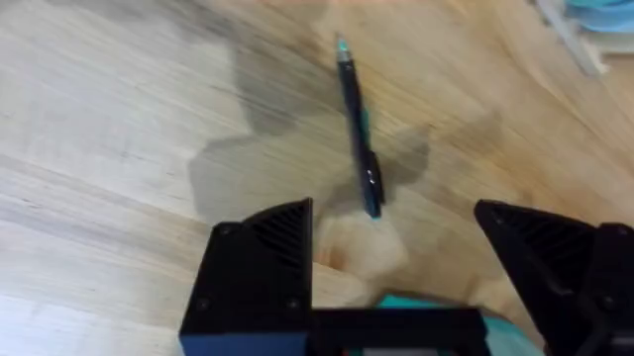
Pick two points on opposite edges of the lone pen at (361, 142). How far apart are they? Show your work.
Real size ≈ 14.4 cm
Edges: (339, 37), (378, 217)
Apparent size = √((378 − 339)² + (217 − 37)²) = 184 px
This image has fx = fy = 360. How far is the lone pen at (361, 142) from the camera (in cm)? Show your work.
Depth = focal length × real size ÷ apparent size = 360 × 14.4 ÷ 184 = 28.2 cm
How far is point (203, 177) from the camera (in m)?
0.252
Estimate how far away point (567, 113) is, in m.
0.344
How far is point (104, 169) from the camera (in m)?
0.230
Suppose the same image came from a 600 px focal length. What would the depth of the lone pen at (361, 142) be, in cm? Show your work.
Depth = focal length × real size ÷ apparent size = 600 × 14.4 ÷ 184 = 47.0 cm
